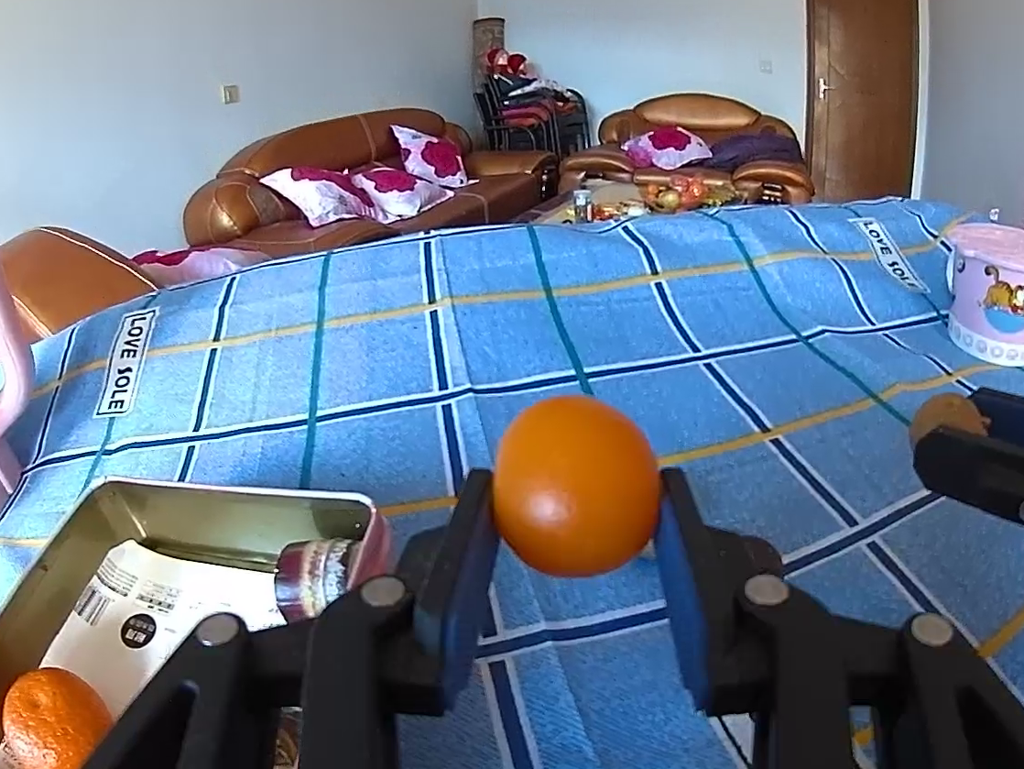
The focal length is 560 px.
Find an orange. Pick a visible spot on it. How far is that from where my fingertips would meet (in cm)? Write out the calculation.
Where the fingertips would meet: pixel (573, 489), depth ≈ 13.1 cm
Orange: pixel (578, 484), depth ≈ 10.1 cm
Ahead = object depth - fingertip depth = 10.1 - 13.1 = -3.0 cm
Right of the fingertips ≈ 0.1 cm
Down from the fingertips ≈ -0.9 cm
Straight-line distance = sqrt(ahead^2 + right^2 + down^2) = sqrt((-3.0)^2 + 0.1^2 + (-0.9)^2) = 3.1 cm
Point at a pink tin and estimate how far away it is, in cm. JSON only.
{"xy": [1005, 273], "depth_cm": 29.5}
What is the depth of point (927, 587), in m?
0.171
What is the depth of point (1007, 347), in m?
0.312
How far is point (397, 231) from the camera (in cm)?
209.9
